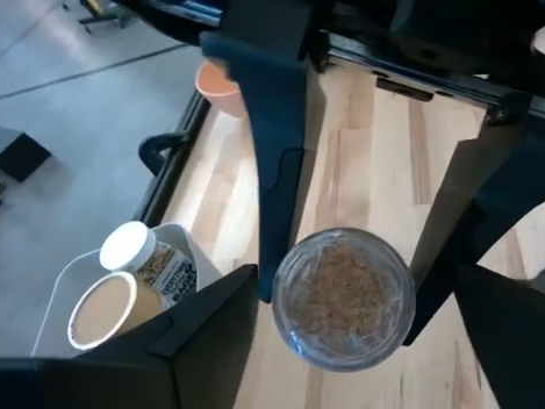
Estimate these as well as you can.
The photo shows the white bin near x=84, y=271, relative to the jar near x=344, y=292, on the left.
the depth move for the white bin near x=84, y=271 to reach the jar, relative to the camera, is closer
